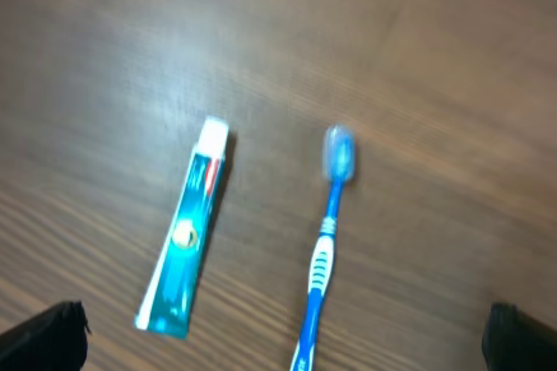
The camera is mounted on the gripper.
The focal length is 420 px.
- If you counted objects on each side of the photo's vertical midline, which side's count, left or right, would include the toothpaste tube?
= left
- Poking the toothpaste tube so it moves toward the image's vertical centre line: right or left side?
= left
